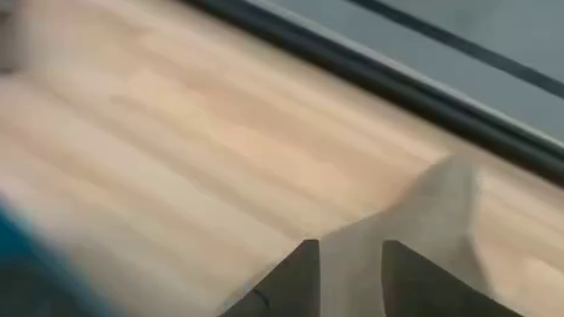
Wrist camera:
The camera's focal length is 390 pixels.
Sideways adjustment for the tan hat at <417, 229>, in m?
right by 0.061 meters
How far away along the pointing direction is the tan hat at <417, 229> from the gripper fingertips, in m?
0.158 meters
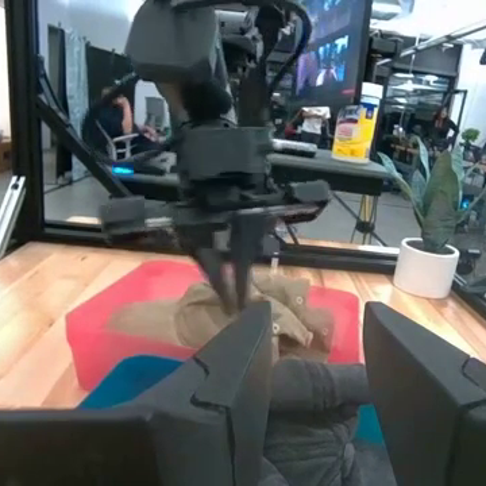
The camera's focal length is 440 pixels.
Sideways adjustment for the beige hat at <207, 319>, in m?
left by 0.071 meters
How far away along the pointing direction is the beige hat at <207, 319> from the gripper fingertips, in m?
0.217 meters
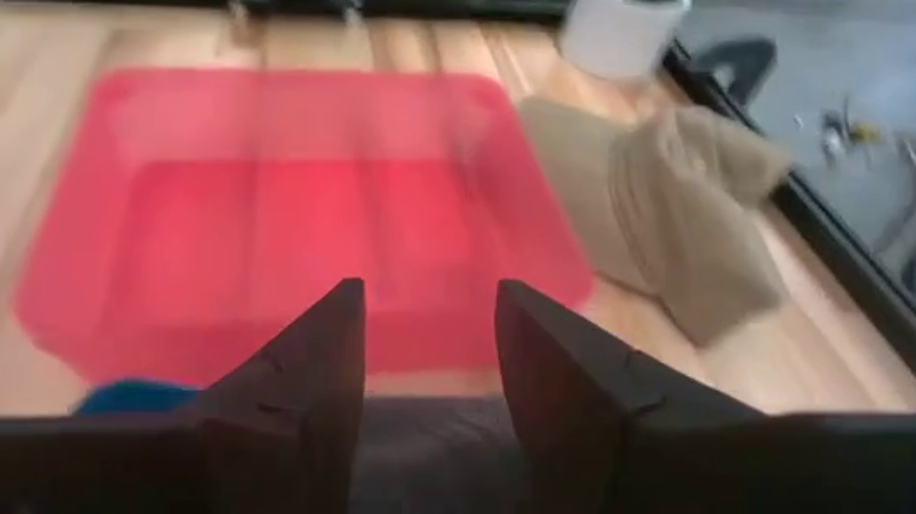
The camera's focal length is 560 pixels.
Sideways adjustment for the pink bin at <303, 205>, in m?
left by 0.064 meters
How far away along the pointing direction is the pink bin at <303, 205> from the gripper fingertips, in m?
0.250 meters
